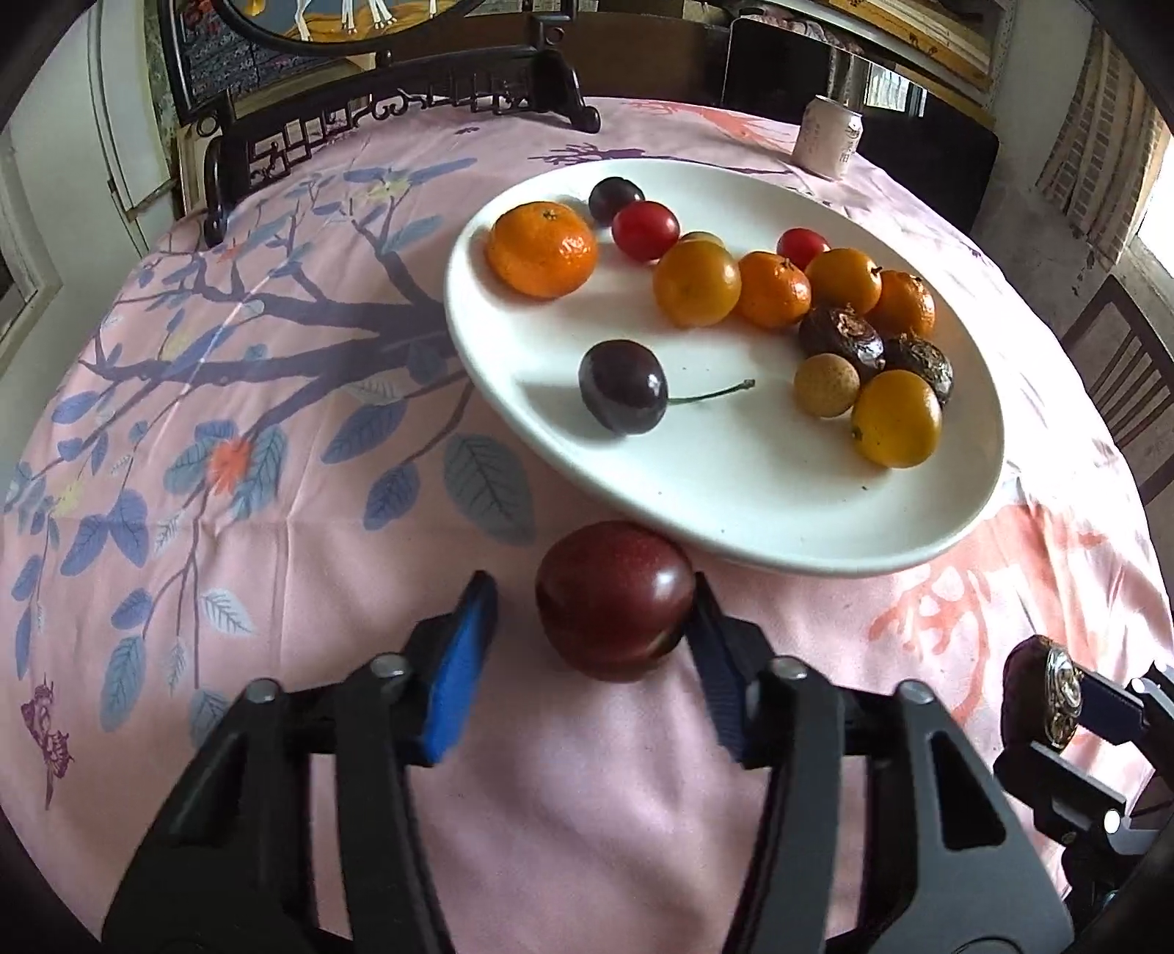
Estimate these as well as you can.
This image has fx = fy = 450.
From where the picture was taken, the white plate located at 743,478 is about 6 inches away.
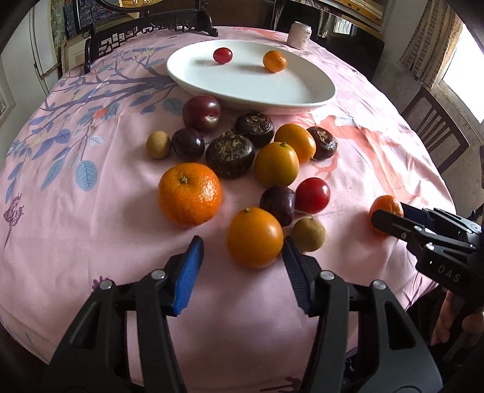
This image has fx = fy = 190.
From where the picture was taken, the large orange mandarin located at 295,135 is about 6 inches away.
